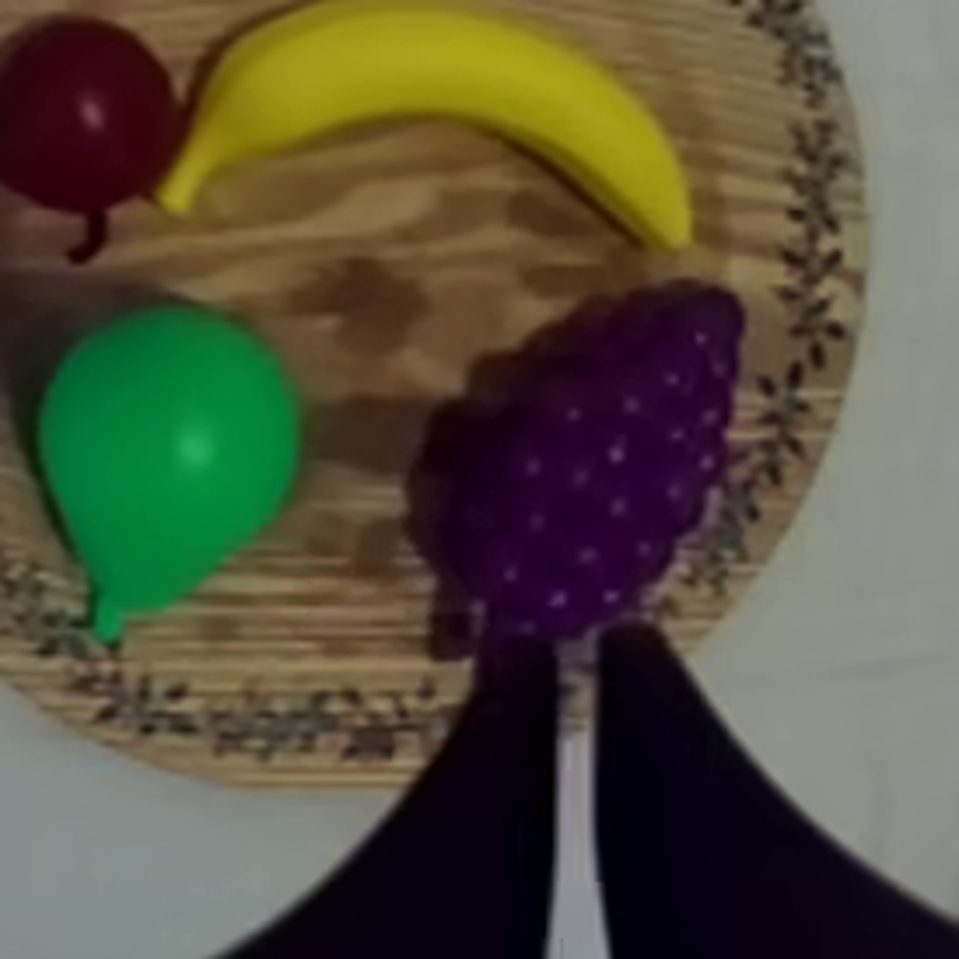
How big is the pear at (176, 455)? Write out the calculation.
True size ~ 7.4 cm
Edge pixels: (129, 316), (215, 571)
Apparent size = sqrt((215 - 129)**2 + (571 - 316)**2) = 269 px
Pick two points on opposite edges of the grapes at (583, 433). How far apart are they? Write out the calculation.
True size ~ 8.4 cm
Edge pixels: (532, 339), (661, 575)
Apparent size = sqrt((661 - 532)**2 + (575 - 339)**2) = 269 px
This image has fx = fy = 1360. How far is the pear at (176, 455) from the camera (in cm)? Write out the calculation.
Distance = focal length * true size / apparent size = 1360 * 7.4 / 269 = 37.4 cm
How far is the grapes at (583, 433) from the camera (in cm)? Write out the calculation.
Distance = focal length * true size / apparent size = 1360 * 8.4 / 269 = 42.5 cm
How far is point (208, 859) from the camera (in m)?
0.41
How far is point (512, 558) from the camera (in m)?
0.40
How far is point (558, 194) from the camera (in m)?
0.43
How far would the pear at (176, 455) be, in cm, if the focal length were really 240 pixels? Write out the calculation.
Distance = focal length * true size / apparent size = 240 * 7.4 / 269 = 6.6 cm
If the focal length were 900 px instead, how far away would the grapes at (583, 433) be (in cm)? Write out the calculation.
Distance = focal length * true size / apparent size = 900 * 8.4 / 269 = 28.1 cm
